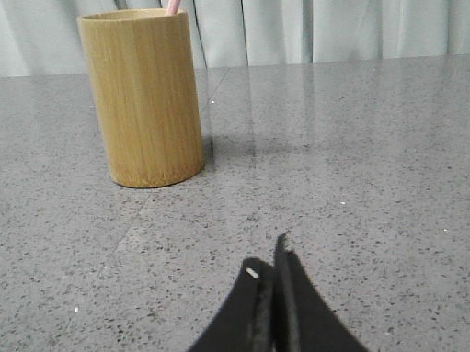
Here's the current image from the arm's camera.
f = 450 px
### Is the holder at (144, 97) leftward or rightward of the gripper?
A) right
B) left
B

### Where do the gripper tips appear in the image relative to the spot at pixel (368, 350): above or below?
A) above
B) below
A

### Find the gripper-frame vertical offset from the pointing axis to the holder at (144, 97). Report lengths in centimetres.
up: 0.1 cm

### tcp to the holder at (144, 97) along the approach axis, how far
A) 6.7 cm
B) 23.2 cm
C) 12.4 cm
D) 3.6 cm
B

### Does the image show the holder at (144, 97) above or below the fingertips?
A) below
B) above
B

